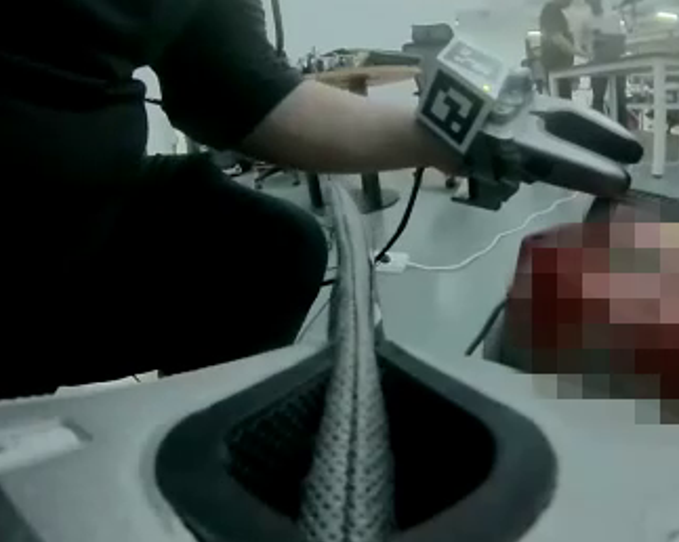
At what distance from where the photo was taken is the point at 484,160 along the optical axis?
248 mm

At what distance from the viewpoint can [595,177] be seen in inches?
7.61

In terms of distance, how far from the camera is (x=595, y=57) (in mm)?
1434

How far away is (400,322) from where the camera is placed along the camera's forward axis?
81.8cm

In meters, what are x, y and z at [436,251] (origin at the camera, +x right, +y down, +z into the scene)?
(0.350, -0.064, 1.117)

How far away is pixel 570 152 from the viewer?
0.661ft

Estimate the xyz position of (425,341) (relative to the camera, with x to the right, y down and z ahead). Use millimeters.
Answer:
(196, 168, 733)

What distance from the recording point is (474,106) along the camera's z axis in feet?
0.711

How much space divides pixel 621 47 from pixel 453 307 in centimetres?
247.7

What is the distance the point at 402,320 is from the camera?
0.824 metres

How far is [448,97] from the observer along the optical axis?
231mm

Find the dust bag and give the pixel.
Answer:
(650, 305)
